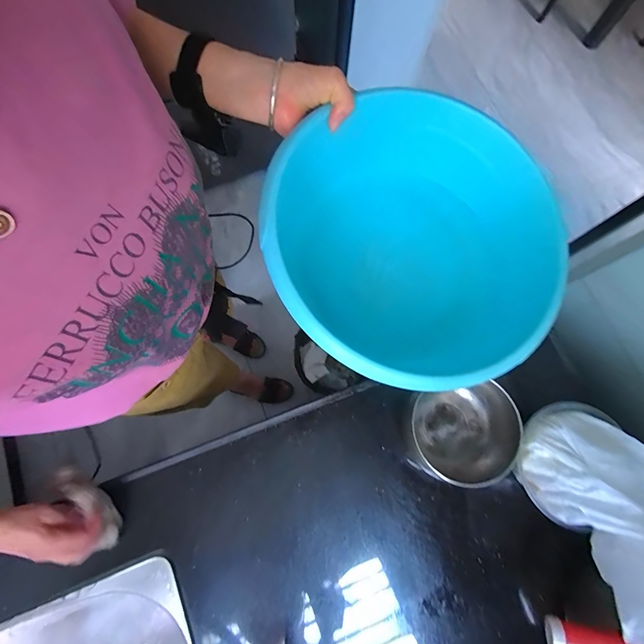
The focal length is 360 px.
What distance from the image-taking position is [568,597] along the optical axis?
50.2 cm

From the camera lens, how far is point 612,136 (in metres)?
1.637

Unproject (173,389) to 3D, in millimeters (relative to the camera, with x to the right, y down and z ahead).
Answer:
(-255, 117, 612)

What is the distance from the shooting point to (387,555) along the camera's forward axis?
540mm

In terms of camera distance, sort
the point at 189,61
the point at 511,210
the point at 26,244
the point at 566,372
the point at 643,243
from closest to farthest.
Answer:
the point at 26,244
the point at 189,61
the point at 511,210
the point at 643,243
the point at 566,372

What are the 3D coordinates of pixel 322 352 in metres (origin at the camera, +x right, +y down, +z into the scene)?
(0.001, 0.100, 1.153)

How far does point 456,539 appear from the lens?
0.545 meters

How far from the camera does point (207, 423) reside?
1.212m

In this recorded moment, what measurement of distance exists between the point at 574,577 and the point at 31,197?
0.742m

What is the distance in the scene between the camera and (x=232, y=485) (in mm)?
550

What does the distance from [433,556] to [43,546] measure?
53.0 cm

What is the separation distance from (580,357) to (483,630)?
1.592 feet

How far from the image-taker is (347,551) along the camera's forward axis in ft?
1.758

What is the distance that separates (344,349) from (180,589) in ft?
1.557

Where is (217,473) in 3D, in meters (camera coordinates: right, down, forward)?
(-0.164, 0.236, 0.554)

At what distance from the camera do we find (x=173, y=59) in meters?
0.351

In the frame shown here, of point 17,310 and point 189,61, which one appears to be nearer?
point 17,310

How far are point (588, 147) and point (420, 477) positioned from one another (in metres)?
1.881

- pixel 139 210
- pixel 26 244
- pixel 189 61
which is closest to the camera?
pixel 26 244

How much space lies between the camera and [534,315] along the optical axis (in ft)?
1.239

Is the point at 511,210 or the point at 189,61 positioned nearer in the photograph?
the point at 189,61

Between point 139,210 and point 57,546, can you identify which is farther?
point 57,546

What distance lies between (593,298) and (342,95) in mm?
556
